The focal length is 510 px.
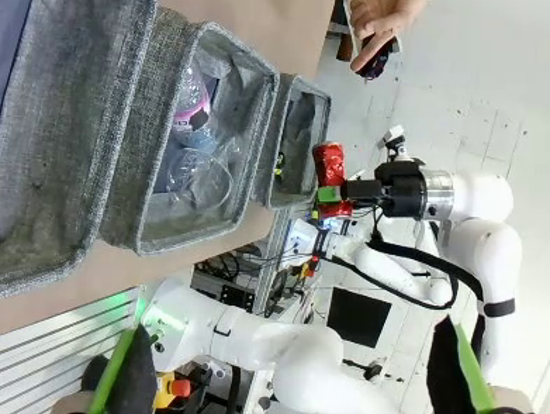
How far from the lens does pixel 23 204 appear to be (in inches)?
14.19

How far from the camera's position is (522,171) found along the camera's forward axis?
12.156 feet

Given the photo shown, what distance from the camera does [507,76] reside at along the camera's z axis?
3.72 metres

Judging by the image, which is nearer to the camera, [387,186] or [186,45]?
[186,45]

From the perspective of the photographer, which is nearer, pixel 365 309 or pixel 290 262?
pixel 290 262

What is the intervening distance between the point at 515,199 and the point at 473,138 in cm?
58.3

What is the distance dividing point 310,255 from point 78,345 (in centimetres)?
153.6

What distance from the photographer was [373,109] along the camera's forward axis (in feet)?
13.10

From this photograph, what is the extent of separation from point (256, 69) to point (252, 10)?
4.99 inches

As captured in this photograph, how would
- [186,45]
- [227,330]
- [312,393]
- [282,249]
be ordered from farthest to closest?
[282,249], [227,330], [312,393], [186,45]

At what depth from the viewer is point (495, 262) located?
730 millimetres

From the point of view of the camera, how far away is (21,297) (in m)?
0.41

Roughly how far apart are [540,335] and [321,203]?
368.8 cm

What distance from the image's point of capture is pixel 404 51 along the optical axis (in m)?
3.92

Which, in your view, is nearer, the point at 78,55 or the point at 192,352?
the point at 78,55

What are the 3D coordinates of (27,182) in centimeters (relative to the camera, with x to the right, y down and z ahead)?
(-19.0, -1.9, 36.2)

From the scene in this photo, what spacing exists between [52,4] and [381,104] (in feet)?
12.59

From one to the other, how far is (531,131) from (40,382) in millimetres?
3917

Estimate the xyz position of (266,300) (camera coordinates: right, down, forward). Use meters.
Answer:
(-0.035, 0.397, 2.145)

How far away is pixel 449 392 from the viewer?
118 millimetres

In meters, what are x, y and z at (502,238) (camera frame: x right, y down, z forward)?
(0.353, 0.049, 0.739)

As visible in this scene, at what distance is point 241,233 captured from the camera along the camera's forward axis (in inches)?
38.71

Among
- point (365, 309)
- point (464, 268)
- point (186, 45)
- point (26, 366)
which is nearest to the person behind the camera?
point (186, 45)
